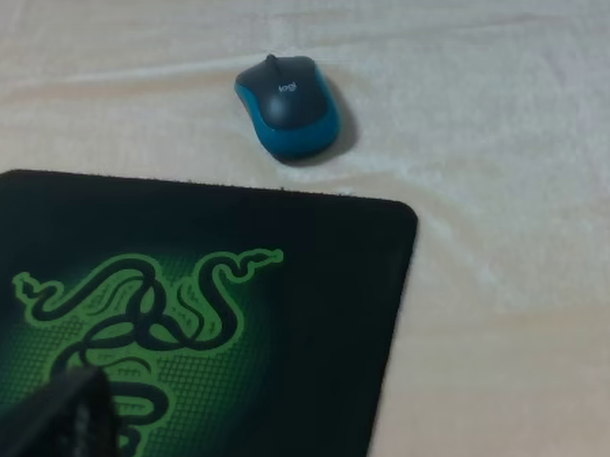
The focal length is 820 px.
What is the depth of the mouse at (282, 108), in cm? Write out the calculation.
Actual span ≈ 5.4 cm
Endpoints: (253, 122), (328, 87)
Apparent span = √((328 − 253)² + (122 − 87)²) = 83 px
Distance = focal length × actual span ÷ apparent span = 820 × 5.4 ÷ 83 = 53.3 cm
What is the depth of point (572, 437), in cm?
39.4
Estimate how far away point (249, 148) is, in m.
0.534
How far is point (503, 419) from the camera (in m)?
0.401
